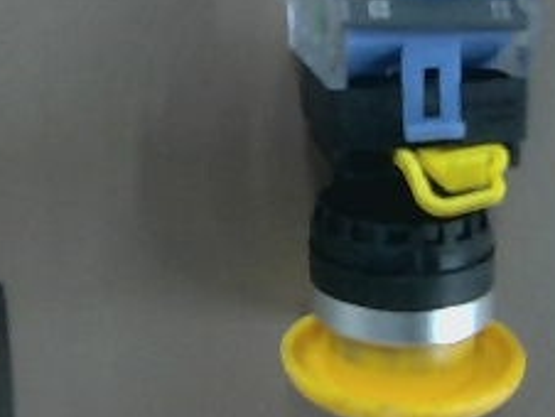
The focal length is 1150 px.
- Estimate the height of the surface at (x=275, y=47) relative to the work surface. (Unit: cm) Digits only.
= 0.0
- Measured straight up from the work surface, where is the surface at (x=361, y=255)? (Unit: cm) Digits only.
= 3.0
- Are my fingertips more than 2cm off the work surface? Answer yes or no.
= yes
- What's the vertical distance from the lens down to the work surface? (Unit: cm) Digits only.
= 18.8
